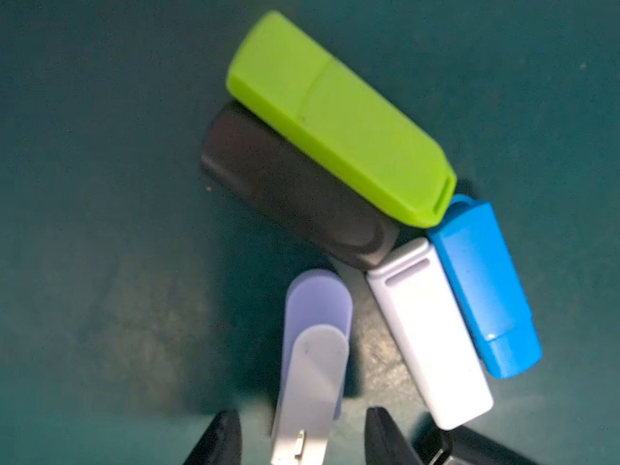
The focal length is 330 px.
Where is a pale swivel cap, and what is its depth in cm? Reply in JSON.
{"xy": [310, 367], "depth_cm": 8.6}
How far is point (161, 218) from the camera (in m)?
0.087
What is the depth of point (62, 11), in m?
0.074
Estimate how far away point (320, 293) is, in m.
0.087
